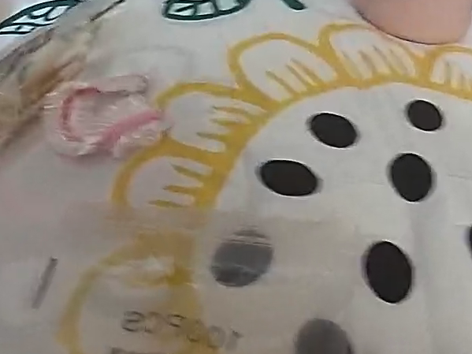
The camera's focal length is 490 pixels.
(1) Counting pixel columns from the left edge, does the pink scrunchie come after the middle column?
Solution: No.
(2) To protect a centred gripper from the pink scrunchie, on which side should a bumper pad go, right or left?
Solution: Left.
